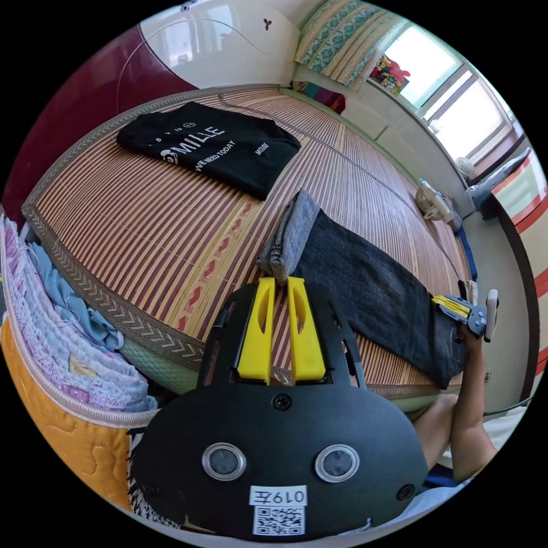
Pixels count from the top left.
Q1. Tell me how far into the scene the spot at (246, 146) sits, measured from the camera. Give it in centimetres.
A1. 39 cm from the camera.

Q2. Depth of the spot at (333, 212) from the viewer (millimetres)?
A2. I'd say 446 mm.

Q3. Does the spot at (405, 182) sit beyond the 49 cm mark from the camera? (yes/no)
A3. yes

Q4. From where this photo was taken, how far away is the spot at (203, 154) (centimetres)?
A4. 34 cm from the camera.

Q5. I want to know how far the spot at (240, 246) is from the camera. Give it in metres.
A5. Around 0.31 m.

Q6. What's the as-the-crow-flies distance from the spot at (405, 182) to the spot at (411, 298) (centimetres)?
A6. About 144 cm, straight-line.

